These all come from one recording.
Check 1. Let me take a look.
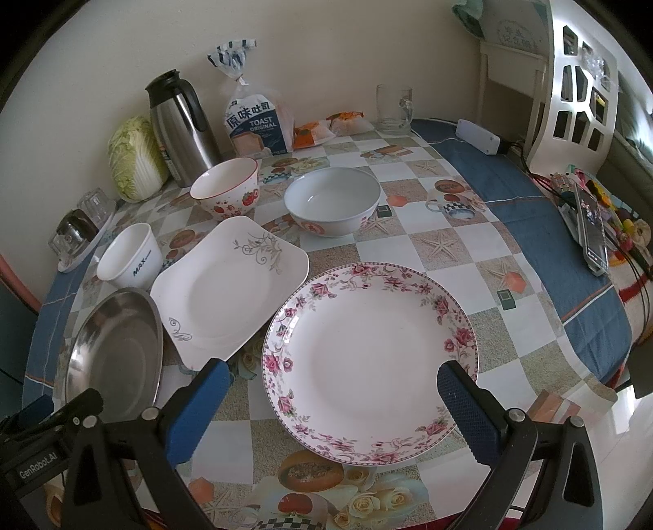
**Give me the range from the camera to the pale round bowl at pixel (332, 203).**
12.2 in

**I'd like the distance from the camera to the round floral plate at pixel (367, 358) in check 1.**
8.5 in

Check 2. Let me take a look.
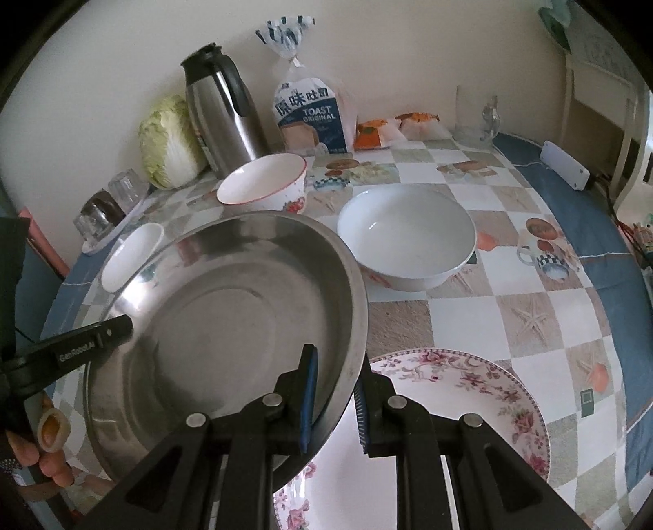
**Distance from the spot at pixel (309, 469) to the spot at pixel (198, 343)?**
4.8 in

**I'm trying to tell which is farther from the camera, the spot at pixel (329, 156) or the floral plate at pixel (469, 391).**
the spot at pixel (329, 156)

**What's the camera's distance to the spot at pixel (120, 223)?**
16.9 in

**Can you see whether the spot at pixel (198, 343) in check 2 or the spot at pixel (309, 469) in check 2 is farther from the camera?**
the spot at pixel (198, 343) in check 2

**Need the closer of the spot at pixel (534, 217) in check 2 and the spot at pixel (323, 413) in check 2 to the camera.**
the spot at pixel (323, 413) in check 2

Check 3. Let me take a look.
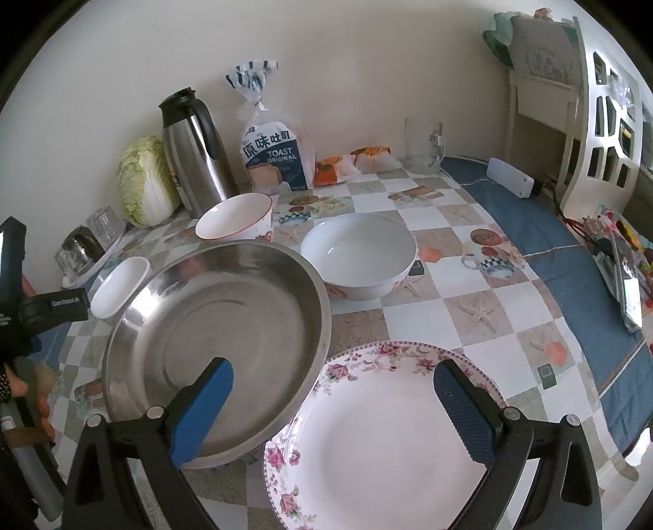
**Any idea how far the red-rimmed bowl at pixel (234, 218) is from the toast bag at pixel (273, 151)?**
6.2 in

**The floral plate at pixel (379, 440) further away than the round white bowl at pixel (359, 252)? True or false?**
false

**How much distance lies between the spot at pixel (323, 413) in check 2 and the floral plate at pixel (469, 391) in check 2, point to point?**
4.6 in

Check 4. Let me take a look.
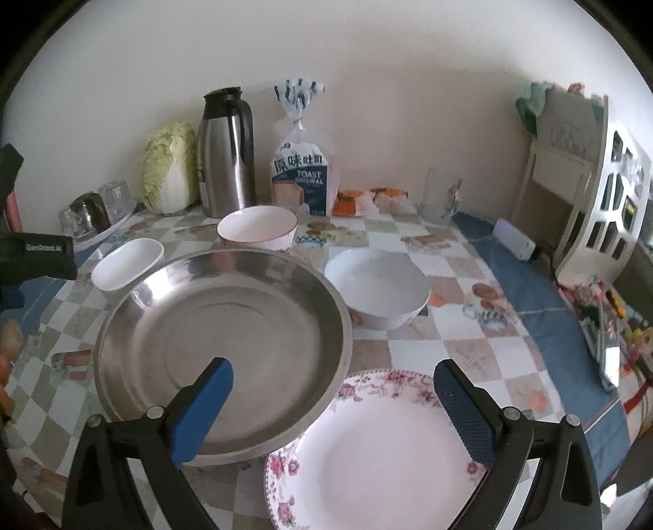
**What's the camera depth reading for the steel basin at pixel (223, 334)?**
8.8 in

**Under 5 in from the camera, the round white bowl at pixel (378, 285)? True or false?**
false

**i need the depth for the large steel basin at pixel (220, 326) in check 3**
9.0 in

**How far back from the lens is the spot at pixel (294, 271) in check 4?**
10.4 in

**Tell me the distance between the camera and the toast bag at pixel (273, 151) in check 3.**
15.8 in

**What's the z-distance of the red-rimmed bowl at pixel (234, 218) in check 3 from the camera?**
14.0 in

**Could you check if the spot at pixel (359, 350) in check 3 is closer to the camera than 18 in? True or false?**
true

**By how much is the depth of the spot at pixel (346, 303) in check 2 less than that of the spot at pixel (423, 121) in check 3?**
11.5 in

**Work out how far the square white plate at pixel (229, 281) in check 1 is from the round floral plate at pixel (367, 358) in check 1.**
7.2 in

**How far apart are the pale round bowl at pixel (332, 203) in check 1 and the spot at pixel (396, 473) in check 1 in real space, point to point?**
12.0 in

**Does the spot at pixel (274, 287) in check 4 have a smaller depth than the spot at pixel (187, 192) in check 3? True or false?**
true

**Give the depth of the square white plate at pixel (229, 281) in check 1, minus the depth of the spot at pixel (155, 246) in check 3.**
-5.3 in

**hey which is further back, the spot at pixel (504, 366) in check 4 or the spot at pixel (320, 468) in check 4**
the spot at pixel (504, 366) in check 4

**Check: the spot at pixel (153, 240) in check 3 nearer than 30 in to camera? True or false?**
true

